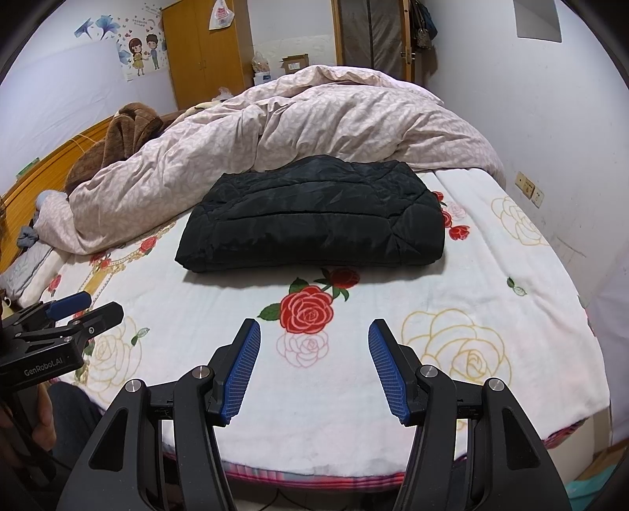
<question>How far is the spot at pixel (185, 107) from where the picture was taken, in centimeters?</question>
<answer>192.1 centimeters.</answer>
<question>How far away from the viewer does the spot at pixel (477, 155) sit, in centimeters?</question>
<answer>54.4 centimeters.</answer>
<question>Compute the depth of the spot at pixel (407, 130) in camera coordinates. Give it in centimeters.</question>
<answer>56.2 centimeters.</answer>
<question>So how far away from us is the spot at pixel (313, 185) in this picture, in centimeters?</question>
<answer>40.1 centimeters.</answer>
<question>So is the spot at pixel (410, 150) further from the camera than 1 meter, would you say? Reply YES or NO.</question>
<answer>NO.</answer>
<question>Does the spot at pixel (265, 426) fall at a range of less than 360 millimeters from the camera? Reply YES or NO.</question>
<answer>YES.</answer>
